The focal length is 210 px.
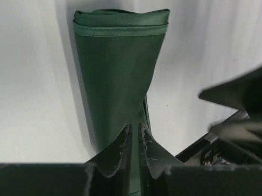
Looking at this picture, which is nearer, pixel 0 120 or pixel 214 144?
pixel 0 120

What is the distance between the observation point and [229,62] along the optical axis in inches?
16.09

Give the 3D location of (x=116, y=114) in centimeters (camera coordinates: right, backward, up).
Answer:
(-1.4, -20.9, -1.6)

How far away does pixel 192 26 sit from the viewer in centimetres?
28.8

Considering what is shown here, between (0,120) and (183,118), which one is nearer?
(0,120)

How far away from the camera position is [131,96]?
0.206 meters

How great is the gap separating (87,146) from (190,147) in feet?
0.899

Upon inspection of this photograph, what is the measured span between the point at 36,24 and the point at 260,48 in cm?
50.3

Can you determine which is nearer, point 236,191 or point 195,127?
point 236,191

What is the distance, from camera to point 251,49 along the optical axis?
453 mm

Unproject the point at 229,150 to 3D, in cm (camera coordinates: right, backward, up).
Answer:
(25.3, -52.5, -13.4)

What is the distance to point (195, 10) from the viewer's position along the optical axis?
279 mm

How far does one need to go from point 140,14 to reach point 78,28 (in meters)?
0.050

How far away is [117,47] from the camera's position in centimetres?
17.0

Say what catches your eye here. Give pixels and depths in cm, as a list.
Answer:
- case (119,70): 18.2 cm

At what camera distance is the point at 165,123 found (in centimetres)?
34.1

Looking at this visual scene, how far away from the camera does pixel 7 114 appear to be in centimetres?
17.3

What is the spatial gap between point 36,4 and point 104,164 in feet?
0.447
